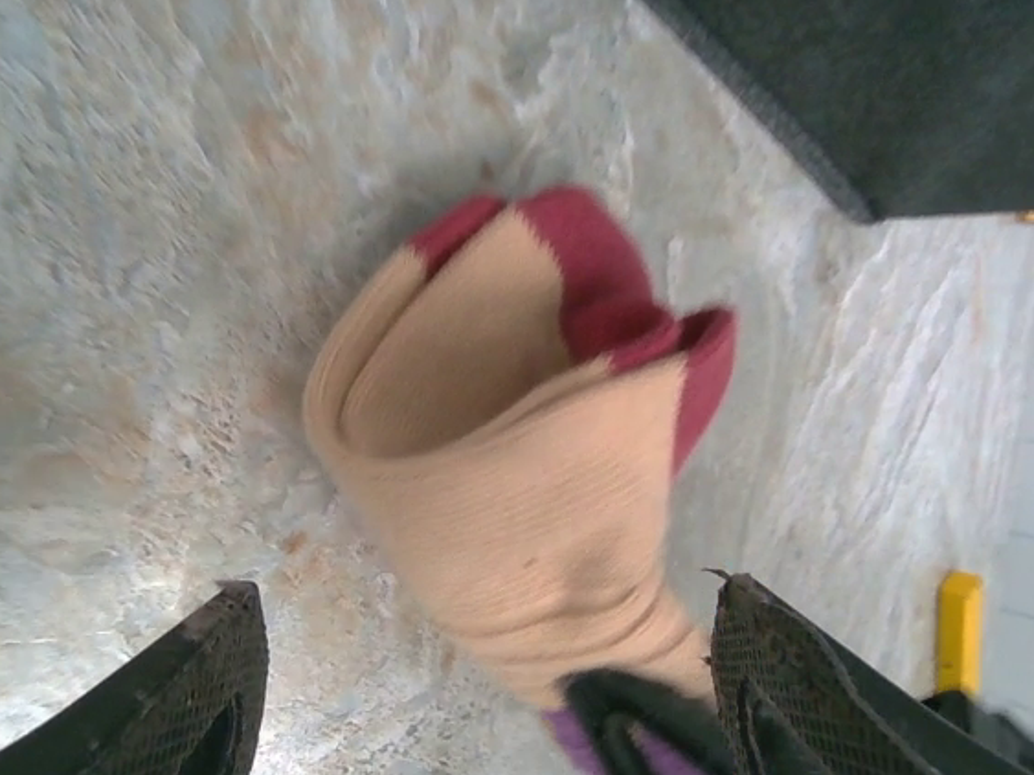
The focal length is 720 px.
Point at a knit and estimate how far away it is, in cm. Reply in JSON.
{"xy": [546, 485], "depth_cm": 13.0}
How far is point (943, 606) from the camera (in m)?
0.431
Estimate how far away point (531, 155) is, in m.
0.179
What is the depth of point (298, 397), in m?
0.143
